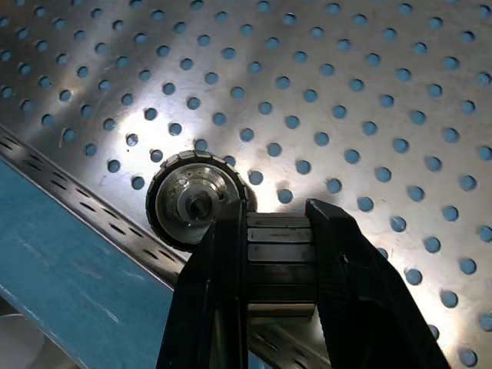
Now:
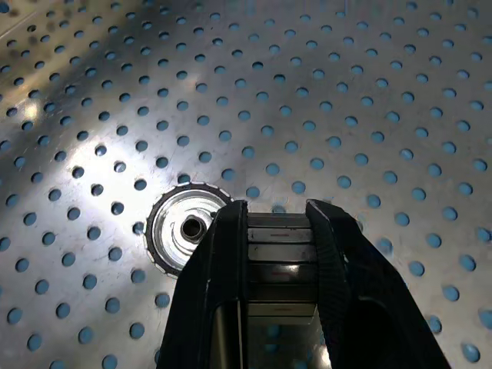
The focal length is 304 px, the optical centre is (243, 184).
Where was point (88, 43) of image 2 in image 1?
out of view
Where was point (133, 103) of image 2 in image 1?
out of view
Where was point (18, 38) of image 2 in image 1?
out of view
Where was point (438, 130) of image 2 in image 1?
out of view
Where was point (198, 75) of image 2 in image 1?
out of view
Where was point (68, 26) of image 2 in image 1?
out of view
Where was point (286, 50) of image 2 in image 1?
out of view
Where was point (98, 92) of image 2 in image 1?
out of view
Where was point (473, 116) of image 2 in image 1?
out of view
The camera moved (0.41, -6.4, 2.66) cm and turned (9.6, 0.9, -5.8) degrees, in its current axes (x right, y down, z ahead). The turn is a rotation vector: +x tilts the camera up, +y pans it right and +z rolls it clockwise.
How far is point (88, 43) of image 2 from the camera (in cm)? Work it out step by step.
In image 1: out of view, so can't triangulate
Depth by eye ≈ 18.7 cm
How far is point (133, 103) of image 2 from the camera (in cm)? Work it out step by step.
In image 1: out of view, so can't triangulate
Depth by eye ≈ 16.9 cm
